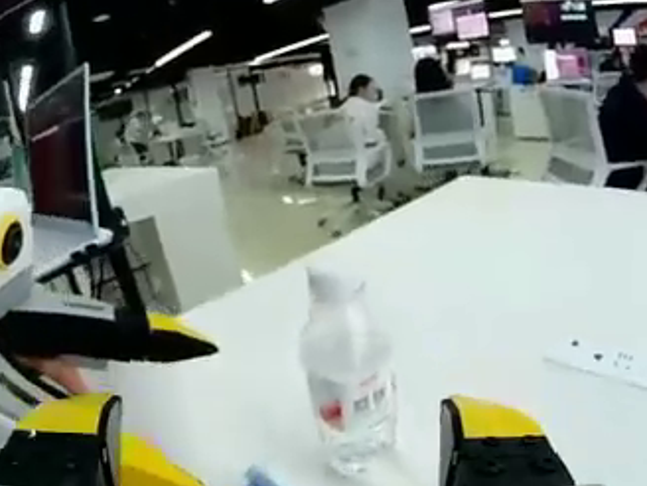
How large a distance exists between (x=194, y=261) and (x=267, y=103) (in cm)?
353.3

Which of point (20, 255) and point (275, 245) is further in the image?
point (275, 245)

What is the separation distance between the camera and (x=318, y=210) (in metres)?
3.76

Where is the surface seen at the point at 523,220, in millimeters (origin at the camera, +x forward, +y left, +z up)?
(707, -372, 37)

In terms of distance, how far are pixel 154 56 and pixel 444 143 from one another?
382.9 cm

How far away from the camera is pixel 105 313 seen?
0.22 meters

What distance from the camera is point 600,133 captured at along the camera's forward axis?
1544mm

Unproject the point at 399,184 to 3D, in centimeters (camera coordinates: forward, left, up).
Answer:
(352.3, -66.0, 49.4)

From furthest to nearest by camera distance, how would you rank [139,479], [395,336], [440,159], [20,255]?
[440,159], [395,336], [20,255], [139,479]

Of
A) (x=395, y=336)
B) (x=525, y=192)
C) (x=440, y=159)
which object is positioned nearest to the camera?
(x=395, y=336)

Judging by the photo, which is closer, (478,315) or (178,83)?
(478,315)

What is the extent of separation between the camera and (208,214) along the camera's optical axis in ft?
6.69

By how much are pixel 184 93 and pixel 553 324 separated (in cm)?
522.9

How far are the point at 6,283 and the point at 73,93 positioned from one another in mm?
459

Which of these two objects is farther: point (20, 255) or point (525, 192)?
point (525, 192)

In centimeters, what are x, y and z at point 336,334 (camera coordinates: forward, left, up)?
(24.5, -0.8, -5.5)

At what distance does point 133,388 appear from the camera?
0.43 metres

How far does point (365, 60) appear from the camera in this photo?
5069 millimetres

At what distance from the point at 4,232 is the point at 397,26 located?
18.819 feet

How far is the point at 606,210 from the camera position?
663 mm

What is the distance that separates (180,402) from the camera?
402 mm

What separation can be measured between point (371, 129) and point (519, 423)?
9.712ft

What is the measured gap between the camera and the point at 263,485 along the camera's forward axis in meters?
0.27
